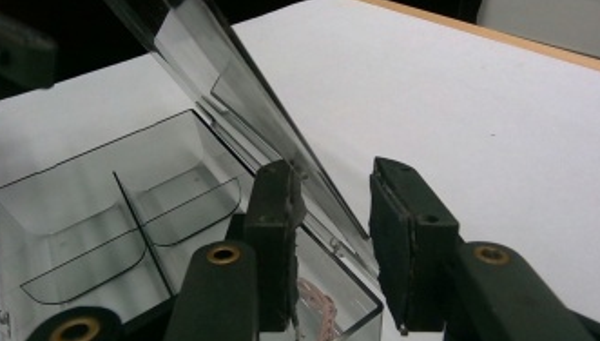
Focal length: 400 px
The 3D distance between the spot at x=542, y=156 and the spot at x=285, y=53 comes to 0.26 meters.
The spot at x=111, y=175 lies at roughly 0.25 meters from the camera.
From the lens, the spot at x=57, y=167 is about 0.22 meters away.
Of the spot at x=555, y=287 and the spot at x=542, y=156, nearest the camera position is the spot at x=555, y=287.
Looking at the spot at x=285, y=53 and the spot at x=310, y=327, the camera sits closer to the spot at x=310, y=327.
Along the camera's viewing axis, the spot at x=82, y=113 is 0.37 meters out.
